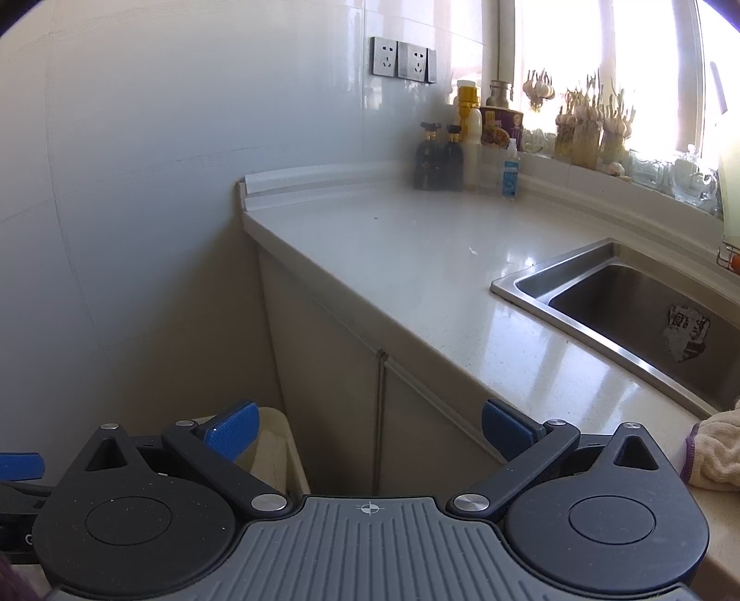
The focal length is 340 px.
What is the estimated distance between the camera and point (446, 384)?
9.26 inches

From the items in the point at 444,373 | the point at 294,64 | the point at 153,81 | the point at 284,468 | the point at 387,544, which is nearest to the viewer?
the point at 387,544

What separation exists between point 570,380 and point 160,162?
1.944ft

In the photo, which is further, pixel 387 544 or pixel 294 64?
pixel 294 64

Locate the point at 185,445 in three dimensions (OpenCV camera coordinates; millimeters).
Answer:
(-47, 31, 71)

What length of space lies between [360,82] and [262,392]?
685 mm

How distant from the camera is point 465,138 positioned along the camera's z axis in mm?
670

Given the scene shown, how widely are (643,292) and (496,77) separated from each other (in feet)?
2.20

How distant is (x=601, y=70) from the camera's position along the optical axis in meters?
0.48

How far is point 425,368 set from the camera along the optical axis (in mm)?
251

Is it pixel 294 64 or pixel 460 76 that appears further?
pixel 460 76

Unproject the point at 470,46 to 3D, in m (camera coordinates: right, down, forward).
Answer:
(0.231, -0.662, 0.631)

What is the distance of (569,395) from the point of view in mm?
195

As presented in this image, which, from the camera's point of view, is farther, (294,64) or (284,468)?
(284,468)

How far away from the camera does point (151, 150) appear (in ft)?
1.34

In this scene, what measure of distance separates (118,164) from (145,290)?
0.730 ft

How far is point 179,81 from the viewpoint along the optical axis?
37.6cm

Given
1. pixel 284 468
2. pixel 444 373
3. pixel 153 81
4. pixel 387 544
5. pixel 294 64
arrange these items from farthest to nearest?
1. pixel 284 468
2. pixel 294 64
3. pixel 153 81
4. pixel 444 373
5. pixel 387 544

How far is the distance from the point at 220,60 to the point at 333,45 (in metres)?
0.21

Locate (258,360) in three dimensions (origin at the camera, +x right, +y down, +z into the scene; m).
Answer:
(-0.250, 0.091, 0.708)

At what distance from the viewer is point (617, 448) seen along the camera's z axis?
6.6 cm

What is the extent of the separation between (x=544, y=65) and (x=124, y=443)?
0.94 metres

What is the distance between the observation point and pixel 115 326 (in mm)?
489
